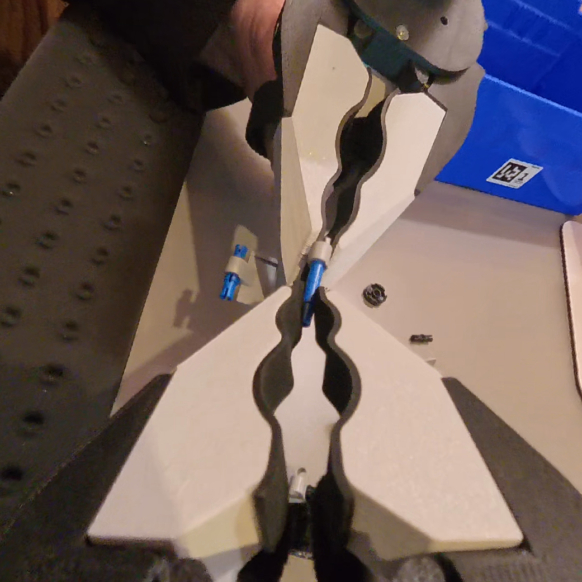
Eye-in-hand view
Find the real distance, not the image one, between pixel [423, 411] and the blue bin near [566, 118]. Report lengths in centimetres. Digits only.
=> 35.1
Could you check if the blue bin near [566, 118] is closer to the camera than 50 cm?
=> Yes
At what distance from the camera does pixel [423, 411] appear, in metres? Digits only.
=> 0.082
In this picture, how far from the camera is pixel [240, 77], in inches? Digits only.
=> 11.0
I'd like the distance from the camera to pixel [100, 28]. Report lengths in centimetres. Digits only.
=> 30.7
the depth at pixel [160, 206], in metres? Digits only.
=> 0.263
